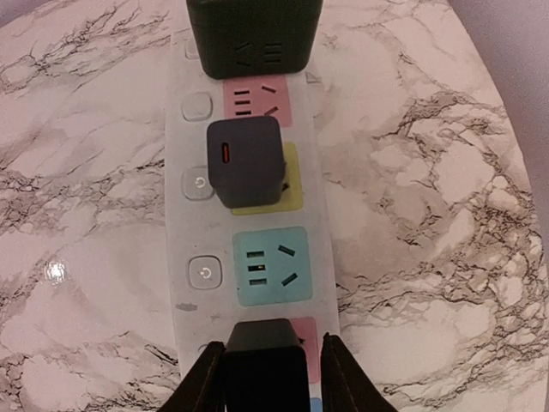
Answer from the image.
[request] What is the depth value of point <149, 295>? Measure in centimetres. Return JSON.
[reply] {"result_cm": 15.7}
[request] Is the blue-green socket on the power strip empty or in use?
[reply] The blue-green socket is empty, with nothing plugged into it.
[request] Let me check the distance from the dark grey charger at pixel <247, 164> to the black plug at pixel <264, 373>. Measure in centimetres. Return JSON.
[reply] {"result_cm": 6.8}
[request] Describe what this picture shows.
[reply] A white power strip with colourful sockets lies on a marble-patterned surface with dark adapters on it, while black gripper fingers are at the bottom around a dark block-shaped object.
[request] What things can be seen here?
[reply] A white power strip, dark plugs or adapters, a marbled surface, black gripper fingers
